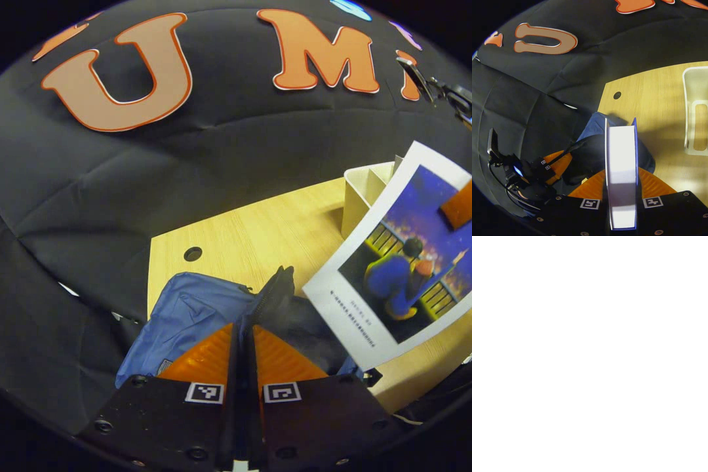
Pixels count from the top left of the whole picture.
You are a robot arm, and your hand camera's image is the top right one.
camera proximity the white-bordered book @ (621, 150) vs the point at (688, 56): white-bordered book @ (621, 150)
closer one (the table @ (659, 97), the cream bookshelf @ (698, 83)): cream bookshelf
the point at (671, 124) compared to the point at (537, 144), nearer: point at (671, 124)
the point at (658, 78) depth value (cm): 45.0
